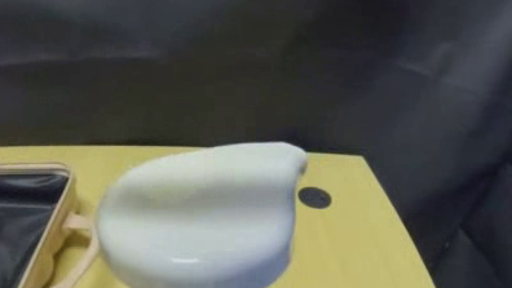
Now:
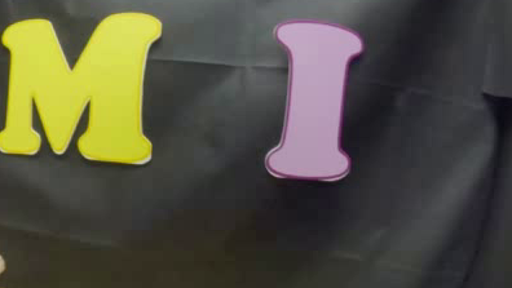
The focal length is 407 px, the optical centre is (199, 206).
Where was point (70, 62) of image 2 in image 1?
out of view
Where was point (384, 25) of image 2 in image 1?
out of view
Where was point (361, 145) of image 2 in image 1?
out of view
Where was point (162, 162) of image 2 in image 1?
out of view
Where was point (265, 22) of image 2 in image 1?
out of view
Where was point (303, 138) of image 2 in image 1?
out of view
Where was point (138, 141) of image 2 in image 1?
out of view
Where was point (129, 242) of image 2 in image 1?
[170, 53]
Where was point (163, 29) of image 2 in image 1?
out of view
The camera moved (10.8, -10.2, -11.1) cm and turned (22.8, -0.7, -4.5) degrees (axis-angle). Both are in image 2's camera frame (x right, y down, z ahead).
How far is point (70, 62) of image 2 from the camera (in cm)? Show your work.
Match in image 1: out of view, so can't triangulate
Depth ≈ 71.7 cm
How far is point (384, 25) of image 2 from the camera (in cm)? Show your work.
Match in image 1: out of view, so can't triangulate
Depth ≈ 63.1 cm
